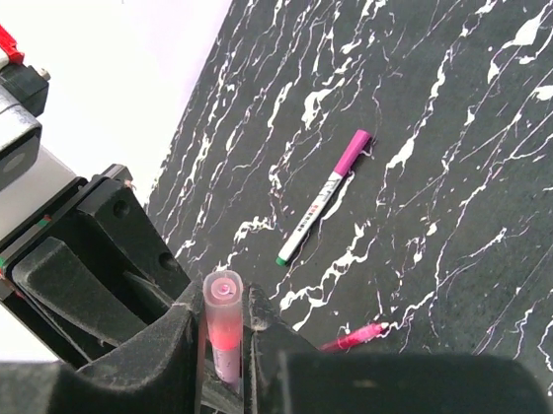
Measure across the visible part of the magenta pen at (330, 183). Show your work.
Actual size ≈ 14.0 cm
Edge pixels: (278, 263), (365, 131)
Size in the image = √((365 - 278)² + (263 - 131)²) = 158 px
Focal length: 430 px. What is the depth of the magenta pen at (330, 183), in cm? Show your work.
Distance = focal length · actual size / size in the image = 430 · 14.0 / 158 = 38.1 cm
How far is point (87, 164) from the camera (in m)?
0.635
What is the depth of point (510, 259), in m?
0.263
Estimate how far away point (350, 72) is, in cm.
39.8
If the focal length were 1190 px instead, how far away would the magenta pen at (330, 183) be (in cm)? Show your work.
Distance = focal length · actual size / size in the image = 1190 · 14.0 / 158 = 105.4 cm
